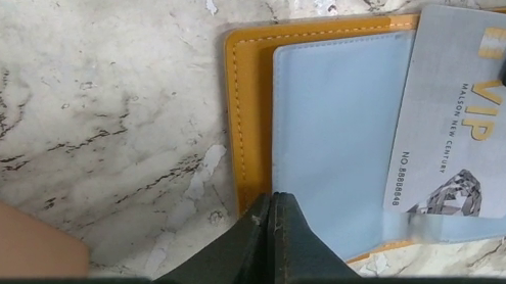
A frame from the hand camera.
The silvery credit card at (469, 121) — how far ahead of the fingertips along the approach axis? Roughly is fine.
about 4 centimeters
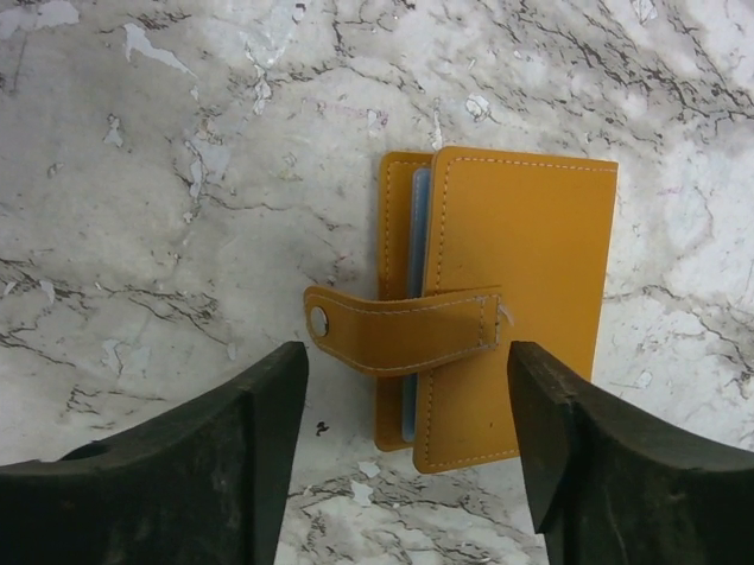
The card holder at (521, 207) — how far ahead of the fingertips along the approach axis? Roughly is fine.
about 4 centimeters
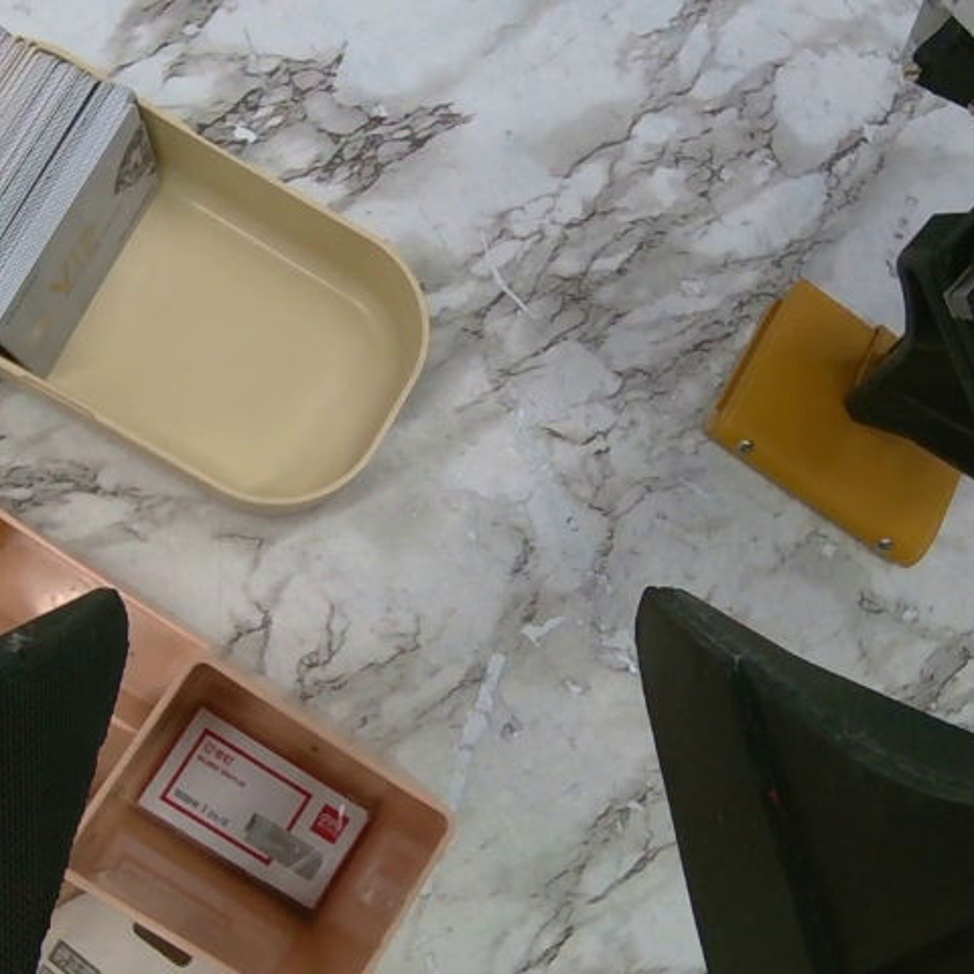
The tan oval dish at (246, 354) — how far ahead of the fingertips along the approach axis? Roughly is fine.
about 17 centimeters
